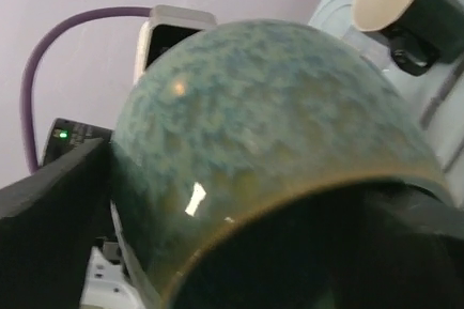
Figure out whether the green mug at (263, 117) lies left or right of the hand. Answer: Right, judging by the image.
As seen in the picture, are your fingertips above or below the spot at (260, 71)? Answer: The fingertips appear below the spot at (260, 71) in the picture.
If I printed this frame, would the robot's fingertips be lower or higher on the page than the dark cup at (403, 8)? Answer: In the frame, the robot's fingertips appear lower than the dark cup at (403, 8).
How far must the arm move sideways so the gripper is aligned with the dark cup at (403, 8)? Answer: Approximately 18.5 centimetres right.
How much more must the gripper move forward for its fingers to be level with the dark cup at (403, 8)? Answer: Approx. 23.4 centimetres.
